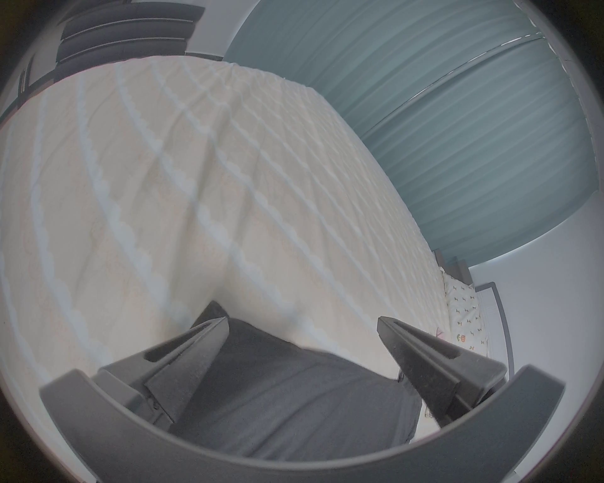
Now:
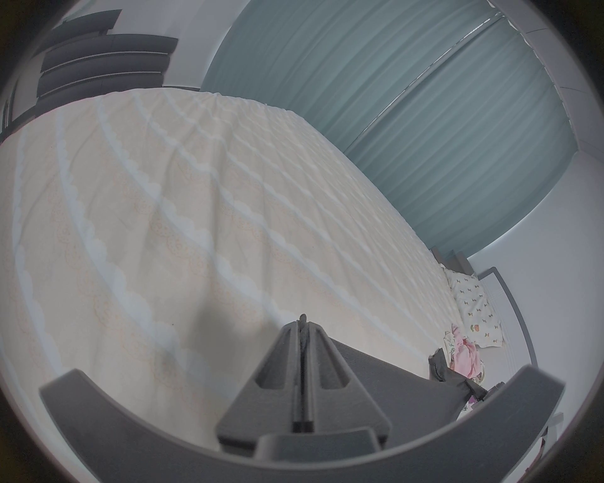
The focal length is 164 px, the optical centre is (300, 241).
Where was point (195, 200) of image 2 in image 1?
[191, 156]
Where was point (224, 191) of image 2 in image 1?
[219, 152]
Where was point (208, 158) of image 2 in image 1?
[210, 122]
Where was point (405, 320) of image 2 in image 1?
[383, 307]
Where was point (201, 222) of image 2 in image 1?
[191, 174]
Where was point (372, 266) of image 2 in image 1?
[358, 247]
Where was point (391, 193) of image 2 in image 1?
[403, 187]
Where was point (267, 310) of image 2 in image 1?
[233, 258]
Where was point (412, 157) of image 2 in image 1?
[430, 154]
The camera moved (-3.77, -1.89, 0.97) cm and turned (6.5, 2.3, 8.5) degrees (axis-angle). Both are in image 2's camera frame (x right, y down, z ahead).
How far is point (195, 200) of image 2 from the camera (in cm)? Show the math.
Match in image 1: (191, 156)
Lens distortion: too large to triangulate
Estimated depth ≈ 15.4 cm
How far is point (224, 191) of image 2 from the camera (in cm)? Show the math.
Match in image 1: (219, 152)
Lens distortion: too large to triangulate
Estimated depth ≈ 18.8 cm
